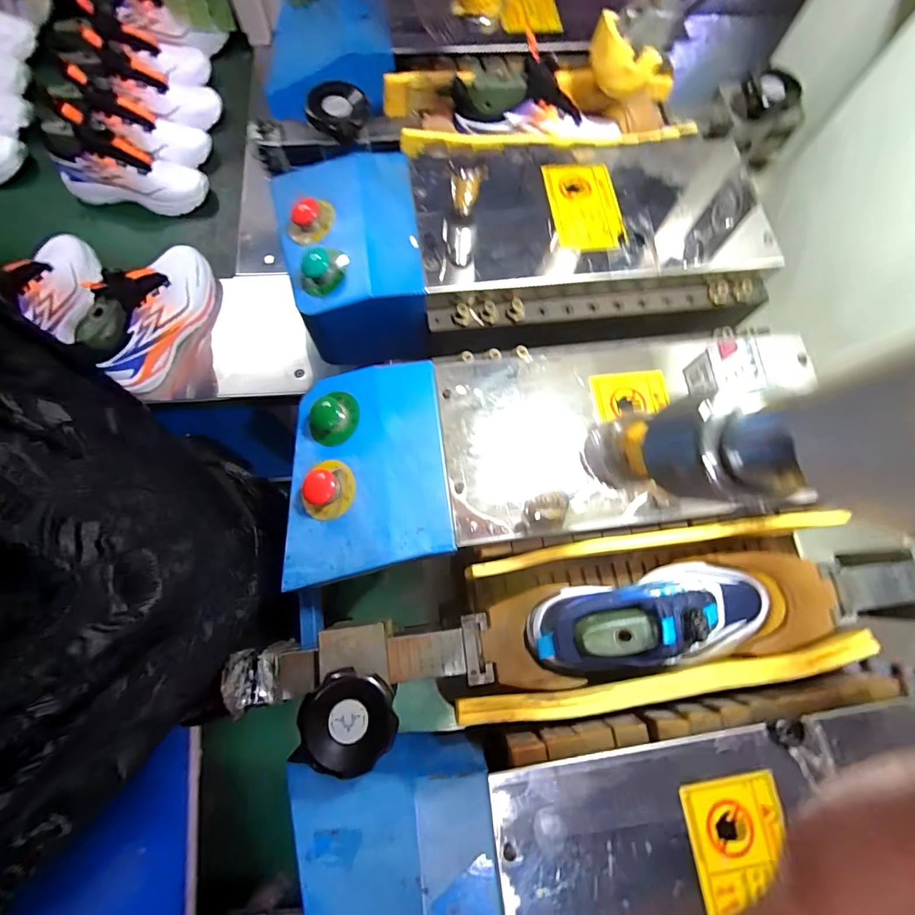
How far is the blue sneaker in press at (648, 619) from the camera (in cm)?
41.3
